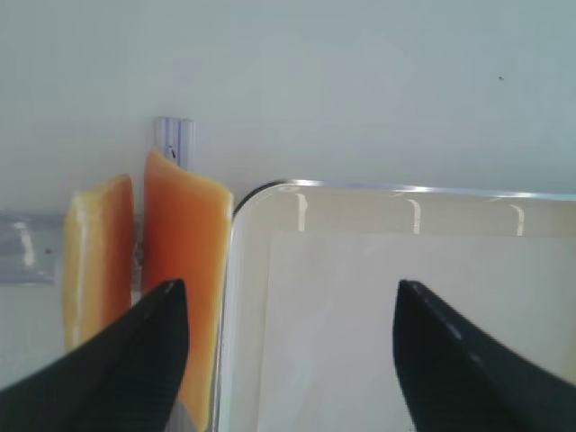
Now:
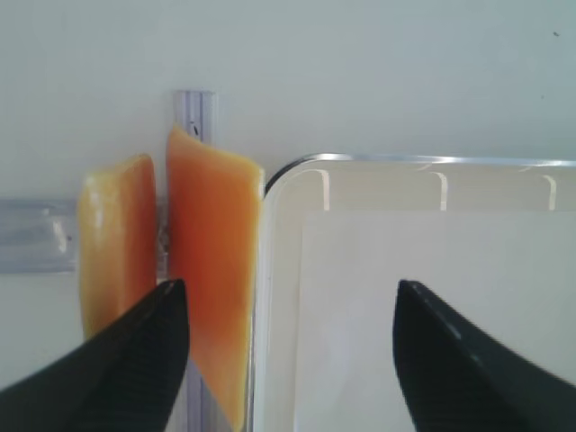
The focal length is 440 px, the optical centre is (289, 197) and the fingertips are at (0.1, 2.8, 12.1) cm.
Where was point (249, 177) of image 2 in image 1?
[220, 200]
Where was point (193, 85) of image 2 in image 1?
[172, 113]
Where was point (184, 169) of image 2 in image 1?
[161, 189]
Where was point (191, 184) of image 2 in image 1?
[166, 203]
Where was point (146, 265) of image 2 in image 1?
[122, 278]
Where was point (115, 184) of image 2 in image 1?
[99, 203]
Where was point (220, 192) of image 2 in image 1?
[193, 212]
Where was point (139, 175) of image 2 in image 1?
[120, 195]
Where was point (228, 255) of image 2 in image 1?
[198, 269]
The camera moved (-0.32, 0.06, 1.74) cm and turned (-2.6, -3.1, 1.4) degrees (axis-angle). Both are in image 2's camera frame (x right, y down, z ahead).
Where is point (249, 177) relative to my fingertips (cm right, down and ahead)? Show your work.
In image 1: (220, 200)
Lens distortion: small
With the camera's turn undone = (220, 200) rotated by (2.6, 3.1, -1.4) degrees = (244, 181)
Parallax in x = 244 - 249 = -5 px, too small to triangulate
Depth ≈ 12.5 cm
Right of the camera = (x - centre x) * depth / focal length = (249 - 289) * 12.5 / 440 = -1.1 cm
Down from the camera = (y - centre y) * depth / focal length = (177 - 197) * 12.5 / 440 = -0.6 cm
From the fingertips = (right, down, depth) - fingertips = (-1.1, -0.6, 12.5) - (0.1, 2.8, 12.1) = (-1.2, -3.4, 0.4) cm
Between the fingers? no
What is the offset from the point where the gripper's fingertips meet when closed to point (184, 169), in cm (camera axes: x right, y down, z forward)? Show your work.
In image 1: (161, 189)
Lens distortion: small
With the camera's turn undone = (161, 189) rotated by (2.6, 3.1, -1.4) degrees = (186, 172)
Parallax in y = 172 - 169 = 3 px, too small to triangulate
Depth ≈ 17.1 cm
Right of the camera = (x - centre x) * depth / focal length = (184 - 289) * 17.1 / 440 = -4.1 cm
Down from the camera = (y - centre y) * depth / focal length = (169 - 197) * 17.1 / 440 = -1.1 cm
From the fingertips = (right, down, depth) - fingertips = (-4.1, -1.1, 17.1) - (0.1, 2.8, 12.1) = (-4.2, -3.9, 5.0) cm
Between the fingers? no
